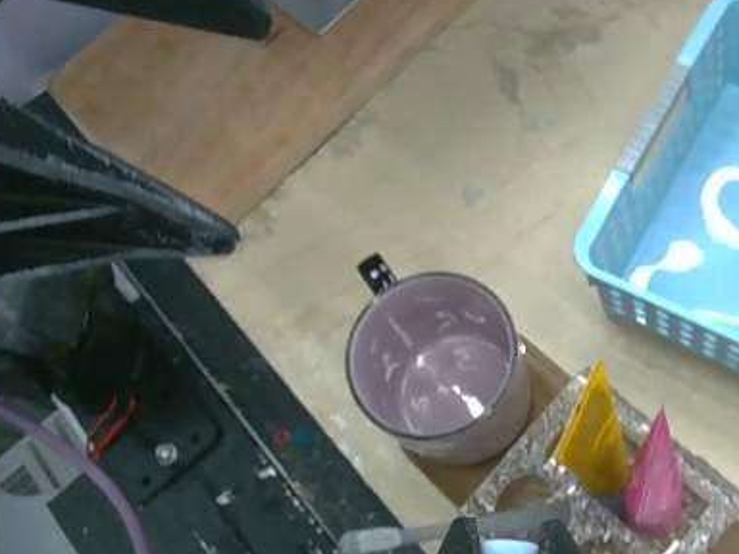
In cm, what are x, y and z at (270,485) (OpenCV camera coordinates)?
(-6.1, 13.3, 54.4)

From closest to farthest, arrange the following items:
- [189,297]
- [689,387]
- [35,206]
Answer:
[35,206]
[689,387]
[189,297]

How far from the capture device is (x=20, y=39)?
0.746m

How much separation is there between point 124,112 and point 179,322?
184 mm

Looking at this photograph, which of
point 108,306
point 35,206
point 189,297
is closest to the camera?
point 35,206

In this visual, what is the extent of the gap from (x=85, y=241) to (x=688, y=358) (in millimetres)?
366

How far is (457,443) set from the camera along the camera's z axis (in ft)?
1.366

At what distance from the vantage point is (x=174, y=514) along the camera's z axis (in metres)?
0.553

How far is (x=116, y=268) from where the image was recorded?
65.0 centimetres

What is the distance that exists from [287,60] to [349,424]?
29.2 centimetres

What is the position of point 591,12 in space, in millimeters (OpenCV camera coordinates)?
(167, -199, 617)

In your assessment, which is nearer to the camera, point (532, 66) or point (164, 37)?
point (532, 66)

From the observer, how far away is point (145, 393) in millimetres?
593

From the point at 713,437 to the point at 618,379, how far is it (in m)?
0.067

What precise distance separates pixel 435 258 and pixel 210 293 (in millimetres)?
166

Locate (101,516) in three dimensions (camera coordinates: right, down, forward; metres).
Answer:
(-0.169, 0.155, 0.568)

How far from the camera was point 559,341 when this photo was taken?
0.522 metres

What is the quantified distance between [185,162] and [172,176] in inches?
0.57

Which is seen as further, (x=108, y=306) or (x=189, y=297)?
(x=189, y=297)

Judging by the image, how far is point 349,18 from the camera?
0.668 m

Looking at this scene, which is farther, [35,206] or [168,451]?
[168,451]

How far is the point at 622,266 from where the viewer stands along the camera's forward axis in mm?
512

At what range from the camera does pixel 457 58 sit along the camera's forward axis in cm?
63.7
